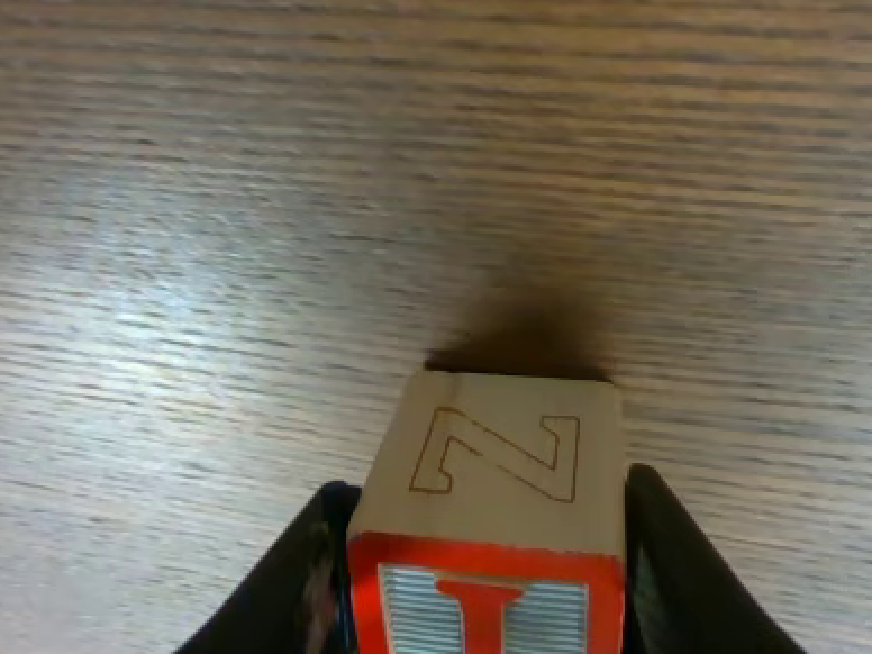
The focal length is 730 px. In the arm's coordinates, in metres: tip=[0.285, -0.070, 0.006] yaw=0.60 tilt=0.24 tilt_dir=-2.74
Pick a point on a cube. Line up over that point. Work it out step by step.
Cube: pixel (486, 522)
Going straight down, the gripper lands at: (463, 520)
Error right in the image ~ 0.005 m
Error up in the image ~ 0.013 m
Image right, in the arm's axes = (cos(yaw), sin(yaw)) = (cos(0.60), sin(0.60)) = (0.825, 0.565)
Image up, in the arm's axes = (-sin(yaw), cos(yaw)) = (-0.565, 0.825)
Move = error right * image right + error up * image up = 0.005 * (0.825, 0.565) + 0.013 * (-0.565, 0.825) = (-0.003, 0.014) m
New position = tip + move = (0.285, -0.070) + (-0.003, 0.014) = (0.282, -0.056) m
Length of the move = sqrt((-0.003)**2 + 0.014**2) = 0.014 m
Already lined up (within 0.02 m)? 0.014 < 0.02, so yes
